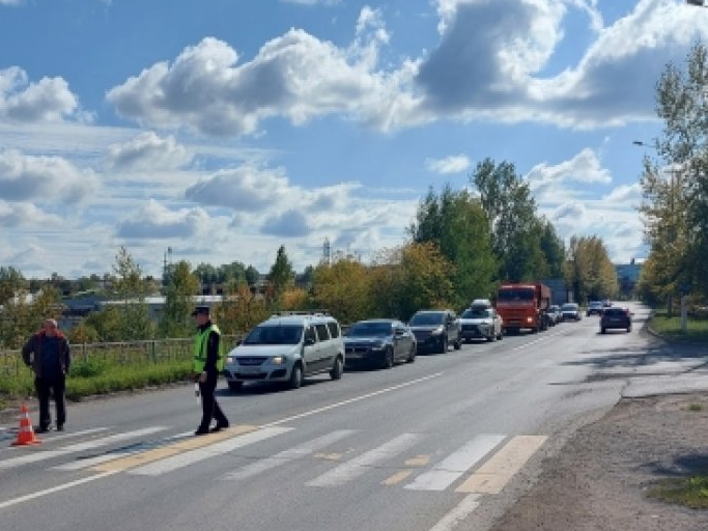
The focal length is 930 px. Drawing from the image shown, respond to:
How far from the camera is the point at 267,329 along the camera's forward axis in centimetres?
2332

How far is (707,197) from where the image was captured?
41.6 metres

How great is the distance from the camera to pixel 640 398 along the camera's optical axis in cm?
1731

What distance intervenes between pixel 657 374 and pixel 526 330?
3385 centimetres

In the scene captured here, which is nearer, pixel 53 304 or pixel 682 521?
pixel 682 521

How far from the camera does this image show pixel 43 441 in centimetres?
1276

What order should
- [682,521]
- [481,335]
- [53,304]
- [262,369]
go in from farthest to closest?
[481,335] > [53,304] > [262,369] > [682,521]

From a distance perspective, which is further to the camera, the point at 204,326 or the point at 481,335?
the point at 481,335

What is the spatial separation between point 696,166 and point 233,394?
95.3 ft

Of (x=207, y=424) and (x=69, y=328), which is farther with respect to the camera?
(x=69, y=328)

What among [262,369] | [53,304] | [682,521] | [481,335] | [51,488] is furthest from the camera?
[481,335]

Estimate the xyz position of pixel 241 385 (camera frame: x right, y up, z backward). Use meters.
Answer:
(-2.74, -2.90, -22.36)

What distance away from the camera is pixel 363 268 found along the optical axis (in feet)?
164

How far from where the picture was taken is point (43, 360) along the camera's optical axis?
1424cm

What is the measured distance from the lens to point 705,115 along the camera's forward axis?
43.8m

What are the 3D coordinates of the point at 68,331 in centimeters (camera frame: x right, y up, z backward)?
(-1347, -311, -4309)

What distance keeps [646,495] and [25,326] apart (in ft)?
109

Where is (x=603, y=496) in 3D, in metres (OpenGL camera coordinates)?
(2.27, -2.11, -8.64)

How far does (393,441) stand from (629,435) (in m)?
3.07

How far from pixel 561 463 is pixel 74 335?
32.8 meters

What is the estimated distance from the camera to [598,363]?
2846 cm

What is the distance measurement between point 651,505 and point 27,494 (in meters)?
5.79

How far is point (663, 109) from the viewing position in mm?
44745
